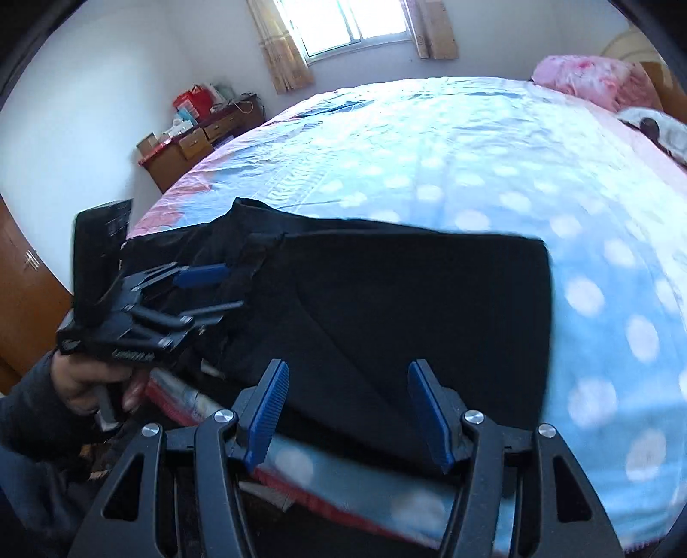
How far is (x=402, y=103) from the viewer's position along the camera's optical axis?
56.8 cm

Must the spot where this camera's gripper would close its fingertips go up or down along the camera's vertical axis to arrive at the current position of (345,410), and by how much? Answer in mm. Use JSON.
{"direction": "down", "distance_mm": 32}

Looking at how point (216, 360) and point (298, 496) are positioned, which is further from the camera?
point (216, 360)

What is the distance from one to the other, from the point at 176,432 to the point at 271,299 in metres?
0.160

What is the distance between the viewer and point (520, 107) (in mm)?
394

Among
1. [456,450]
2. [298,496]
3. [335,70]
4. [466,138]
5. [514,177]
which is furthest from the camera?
[335,70]

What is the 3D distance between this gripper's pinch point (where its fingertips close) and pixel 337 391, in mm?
36

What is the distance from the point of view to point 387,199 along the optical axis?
0.262 meters

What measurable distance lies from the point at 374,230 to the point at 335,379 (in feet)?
0.393

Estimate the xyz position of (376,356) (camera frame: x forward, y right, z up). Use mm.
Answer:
(160, 20, -38)

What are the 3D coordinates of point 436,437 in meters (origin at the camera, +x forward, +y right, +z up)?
(0.073, 0.030, -0.046)

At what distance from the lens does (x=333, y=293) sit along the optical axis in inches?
7.74

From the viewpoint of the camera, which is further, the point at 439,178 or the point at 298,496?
the point at 439,178

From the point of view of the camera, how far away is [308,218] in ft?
0.866

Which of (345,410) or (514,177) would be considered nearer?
(345,410)

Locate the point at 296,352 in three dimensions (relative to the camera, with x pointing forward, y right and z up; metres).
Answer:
(0.183, -0.034, -0.040)

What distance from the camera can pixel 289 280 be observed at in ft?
0.719

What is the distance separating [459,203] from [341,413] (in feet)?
0.676

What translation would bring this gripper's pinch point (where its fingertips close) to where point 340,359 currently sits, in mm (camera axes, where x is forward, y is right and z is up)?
(39, -4, -5)

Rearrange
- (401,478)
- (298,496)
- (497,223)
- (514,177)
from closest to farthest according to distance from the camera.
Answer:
(401,478)
(298,496)
(497,223)
(514,177)

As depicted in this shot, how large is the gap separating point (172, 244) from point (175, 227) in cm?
15.2

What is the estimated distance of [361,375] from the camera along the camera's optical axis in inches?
6.17

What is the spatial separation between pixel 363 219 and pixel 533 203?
167mm

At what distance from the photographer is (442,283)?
6.58 inches

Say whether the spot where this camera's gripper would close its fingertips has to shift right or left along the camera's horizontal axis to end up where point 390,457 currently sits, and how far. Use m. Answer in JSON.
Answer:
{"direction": "right", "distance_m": 0.023}

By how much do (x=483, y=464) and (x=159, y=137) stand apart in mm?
2602

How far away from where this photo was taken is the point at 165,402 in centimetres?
22.8
